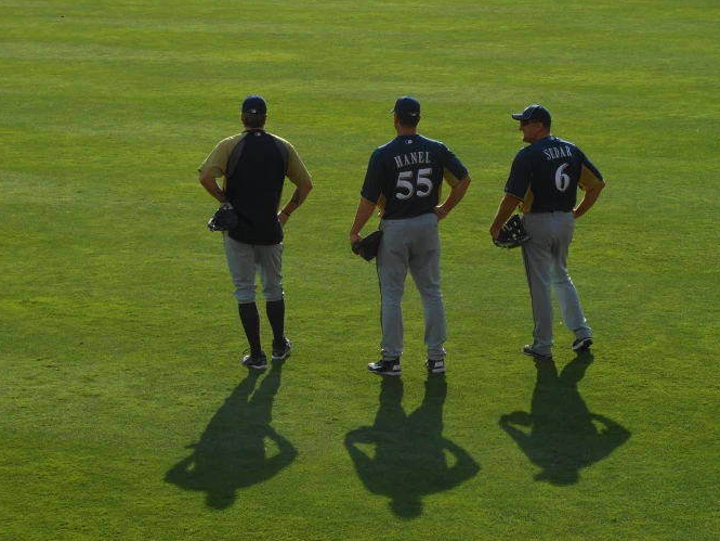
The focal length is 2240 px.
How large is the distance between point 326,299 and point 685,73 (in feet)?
64.2

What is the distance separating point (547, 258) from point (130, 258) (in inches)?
225

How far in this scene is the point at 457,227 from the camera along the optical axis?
2249 cm

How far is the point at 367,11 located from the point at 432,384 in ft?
121

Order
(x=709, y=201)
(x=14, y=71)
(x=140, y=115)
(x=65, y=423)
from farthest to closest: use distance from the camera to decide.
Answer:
(x=14, y=71)
(x=140, y=115)
(x=709, y=201)
(x=65, y=423)

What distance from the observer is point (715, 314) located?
1768cm

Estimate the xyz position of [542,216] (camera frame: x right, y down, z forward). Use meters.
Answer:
(1.30, -0.38, 15.91)

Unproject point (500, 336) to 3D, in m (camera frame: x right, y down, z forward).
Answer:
(1.07, 0.50, 17.08)

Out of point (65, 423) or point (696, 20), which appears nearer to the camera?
point (65, 423)

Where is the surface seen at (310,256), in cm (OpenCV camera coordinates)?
(-46, -13, 2081)

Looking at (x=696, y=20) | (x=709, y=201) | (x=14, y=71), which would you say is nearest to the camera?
(x=709, y=201)

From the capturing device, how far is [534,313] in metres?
16.1

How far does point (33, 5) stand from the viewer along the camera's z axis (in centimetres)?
5334

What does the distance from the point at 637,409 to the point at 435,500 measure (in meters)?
2.73

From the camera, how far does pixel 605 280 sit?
19.4 m

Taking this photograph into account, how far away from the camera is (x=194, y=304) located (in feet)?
60.4

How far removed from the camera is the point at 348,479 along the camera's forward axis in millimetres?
12675

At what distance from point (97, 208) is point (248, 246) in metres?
8.10

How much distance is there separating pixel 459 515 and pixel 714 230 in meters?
10.5

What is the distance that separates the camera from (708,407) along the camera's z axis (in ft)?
47.5

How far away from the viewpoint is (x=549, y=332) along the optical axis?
52.8 feet

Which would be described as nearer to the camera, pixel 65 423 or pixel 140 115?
pixel 65 423
